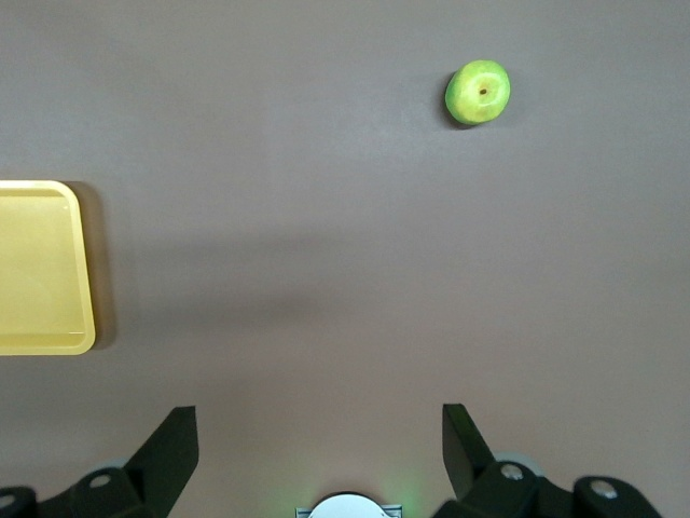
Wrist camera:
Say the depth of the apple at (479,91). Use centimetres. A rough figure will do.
53
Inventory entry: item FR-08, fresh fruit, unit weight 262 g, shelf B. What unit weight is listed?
The listed unit weight is 262 g.
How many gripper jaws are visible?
There are two gripper jaws visible.
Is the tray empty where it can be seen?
Yes, the visible part of the tray is empty.
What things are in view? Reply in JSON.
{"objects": ["green apple", "yellow tray", "black gripper jaws", "white rounded object", "grey surface"]}
